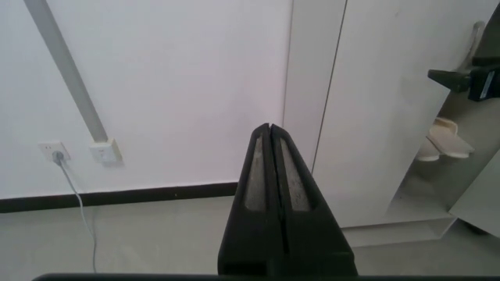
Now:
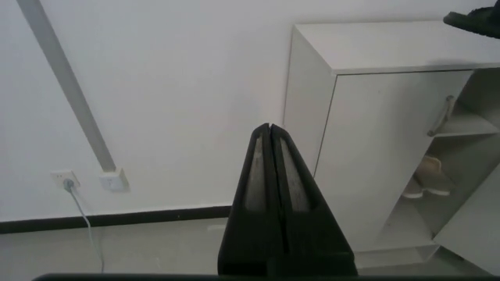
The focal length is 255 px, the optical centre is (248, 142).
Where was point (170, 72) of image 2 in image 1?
[163, 24]
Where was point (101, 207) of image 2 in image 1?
[94, 184]
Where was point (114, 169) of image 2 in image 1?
[106, 140]
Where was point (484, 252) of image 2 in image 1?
out of view
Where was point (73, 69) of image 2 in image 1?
[58, 20]
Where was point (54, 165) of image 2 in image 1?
[42, 135]
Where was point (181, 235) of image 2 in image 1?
[178, 214]
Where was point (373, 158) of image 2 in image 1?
[384, 102]
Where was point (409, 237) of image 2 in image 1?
[423, 211]
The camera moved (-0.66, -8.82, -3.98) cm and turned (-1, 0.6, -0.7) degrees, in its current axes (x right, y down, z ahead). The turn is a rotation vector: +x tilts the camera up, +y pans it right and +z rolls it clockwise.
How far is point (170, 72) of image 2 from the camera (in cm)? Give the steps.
Same point in image 1: (163, 24)
Lens distortion: small
Without the rotation = (163, 24) rotated by (1, -0.6, 0.7) degrees = (161, 17)
Disparity in y = 17 - 72 = -55 px
Pixels from centre = 17 - 142 = -125 px
Depth = (focal length * move down - pixels from centre * move ahead) / disparity = (255 * (-8.82) - (-125) * (-3.98)) / (-55) = (-2249.1 - 497.5) / (-55) = -2746.6 / (-55) = 49.9 cm
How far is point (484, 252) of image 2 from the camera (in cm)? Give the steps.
Same point in image 1: out of view, so can't triangulate
Depth by eye ≈ 56.5 cm
